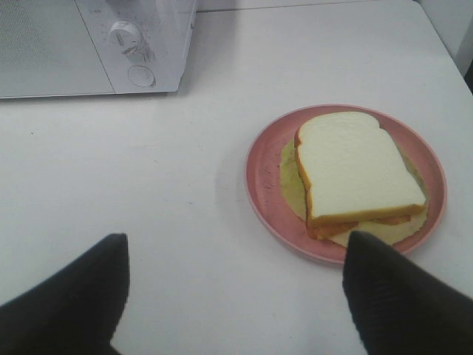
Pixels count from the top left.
Identify whether the sandwich located at (354,174) is left or right of the gripper in the image.
A) left
B) right
B
How far is it, along the gripper's heading, from the fingertips to the sandwich located at (354,174)?
A) 49 centimetres
B) 24 centimetres
C) 11 centimetres
D) 6 centimetres
B
